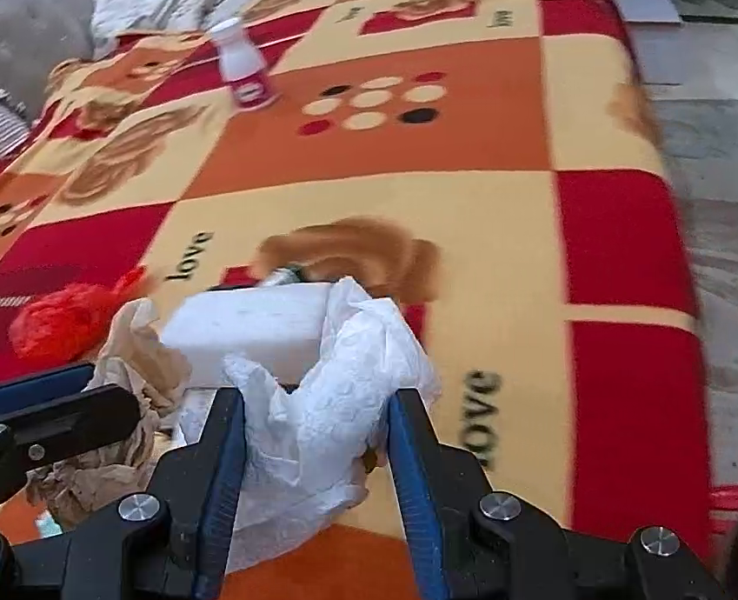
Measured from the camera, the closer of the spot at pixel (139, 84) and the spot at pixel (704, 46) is the spot at pixel (139, 84).
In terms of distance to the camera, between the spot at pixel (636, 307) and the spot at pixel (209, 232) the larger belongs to the spot at pixel (209, 232).
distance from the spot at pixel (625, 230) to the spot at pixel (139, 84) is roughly 1023 mm
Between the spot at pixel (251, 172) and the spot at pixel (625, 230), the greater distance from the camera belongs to the spot at pixel (251, 172).
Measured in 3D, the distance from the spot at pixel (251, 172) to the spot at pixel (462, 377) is 304 mm.
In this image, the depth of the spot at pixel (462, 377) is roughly 283 mm.
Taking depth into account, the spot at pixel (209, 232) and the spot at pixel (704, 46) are 1736 mm apart.
